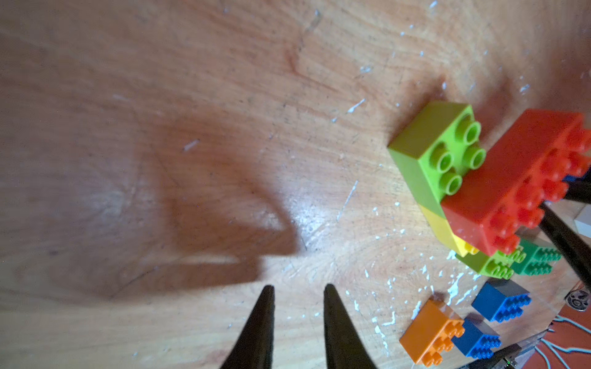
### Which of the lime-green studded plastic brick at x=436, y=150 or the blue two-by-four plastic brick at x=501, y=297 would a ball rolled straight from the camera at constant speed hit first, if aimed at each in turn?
the lime-green studded plastic brick

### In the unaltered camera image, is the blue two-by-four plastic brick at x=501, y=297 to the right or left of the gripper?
right

